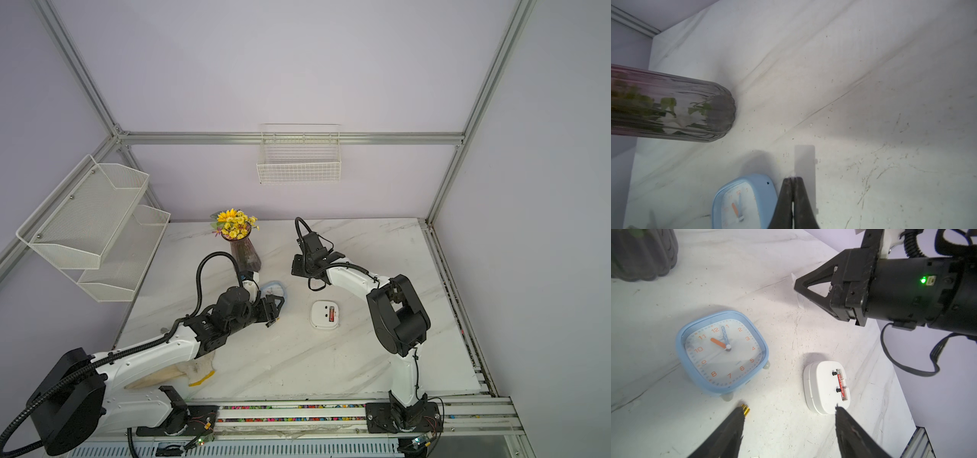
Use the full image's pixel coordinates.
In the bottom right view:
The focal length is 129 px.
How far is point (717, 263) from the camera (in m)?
0.229
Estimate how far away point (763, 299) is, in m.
0.261
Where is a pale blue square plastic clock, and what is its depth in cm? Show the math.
Location: (723, 353)
Endpoints: (700, 318), (743, 384)
Apparent span = sqrt((743 - 700)^2 + (384 - 318)^2) = 79 px
Physical span: about 9.0 cm
Distance = focal length * physical span / apparent span = 129 * 9.0 / 79 = 14.7 cm
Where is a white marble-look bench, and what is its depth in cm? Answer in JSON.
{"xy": [789, 323], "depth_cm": 28.2}
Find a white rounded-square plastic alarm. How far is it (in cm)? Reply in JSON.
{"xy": [823, 387], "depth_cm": 22.9}
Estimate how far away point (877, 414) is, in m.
0.365
